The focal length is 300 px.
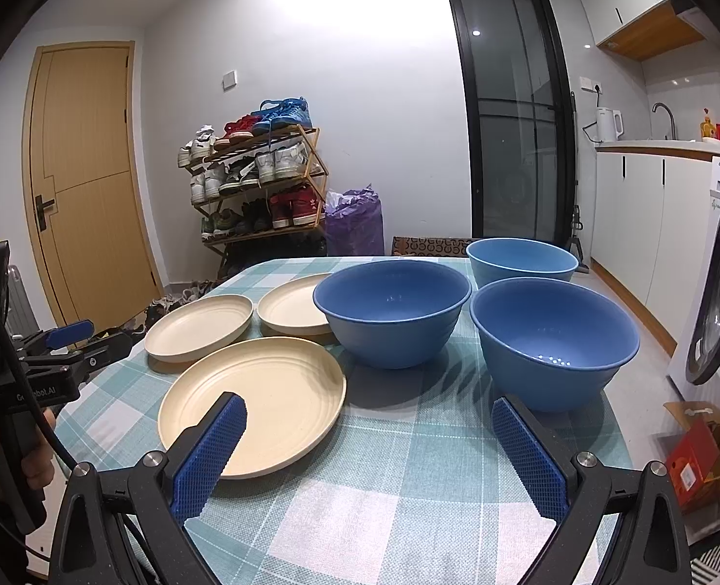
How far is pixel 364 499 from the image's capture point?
6.80 inches

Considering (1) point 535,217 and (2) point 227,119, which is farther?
(1) point 535,217

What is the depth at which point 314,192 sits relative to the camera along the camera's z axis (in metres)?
1.21

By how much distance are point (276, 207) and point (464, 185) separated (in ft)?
2.67

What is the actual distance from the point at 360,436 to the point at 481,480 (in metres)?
0.11

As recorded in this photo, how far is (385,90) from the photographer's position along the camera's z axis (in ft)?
3.65

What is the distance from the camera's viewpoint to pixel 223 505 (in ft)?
0.55

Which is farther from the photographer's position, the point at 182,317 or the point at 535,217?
the point at 535,217

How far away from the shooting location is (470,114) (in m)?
1.57

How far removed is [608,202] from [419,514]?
200.2 centimetres

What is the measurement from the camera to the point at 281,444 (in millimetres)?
221

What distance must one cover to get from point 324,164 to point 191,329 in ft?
3.67

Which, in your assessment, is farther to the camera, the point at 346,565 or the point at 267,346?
the point at 267,346

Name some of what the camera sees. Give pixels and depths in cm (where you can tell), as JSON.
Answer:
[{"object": "cardboard box", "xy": [700, 453]}, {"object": "table", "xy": [404, 486], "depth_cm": 18.0}]

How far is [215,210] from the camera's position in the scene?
4.945 feet

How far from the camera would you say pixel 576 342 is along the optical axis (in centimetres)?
25.9

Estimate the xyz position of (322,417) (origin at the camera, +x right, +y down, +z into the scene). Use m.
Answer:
(-0.034, 0.110, 0.245)

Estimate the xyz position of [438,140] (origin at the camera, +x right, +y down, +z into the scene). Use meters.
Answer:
(0.333, -0.666, 1.151)
